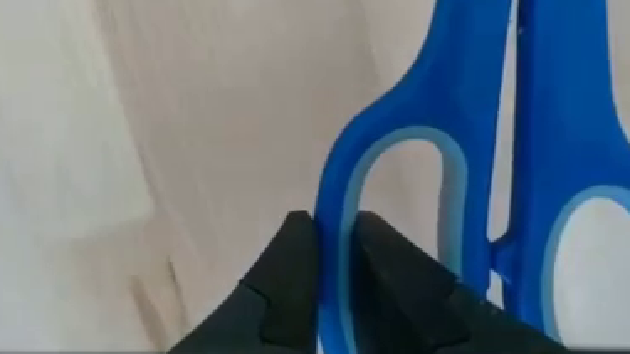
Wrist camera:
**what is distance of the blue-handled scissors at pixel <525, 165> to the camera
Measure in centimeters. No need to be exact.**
It's about 10 cm away.

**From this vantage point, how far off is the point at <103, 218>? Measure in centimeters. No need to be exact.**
About 22 cm from the camera.

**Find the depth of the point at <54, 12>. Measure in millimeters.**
Depth: 200 mm.

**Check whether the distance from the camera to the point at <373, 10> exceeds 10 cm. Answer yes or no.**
yes

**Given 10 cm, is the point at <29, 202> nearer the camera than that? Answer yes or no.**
no

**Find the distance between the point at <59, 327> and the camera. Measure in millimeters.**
That's 225 mm.

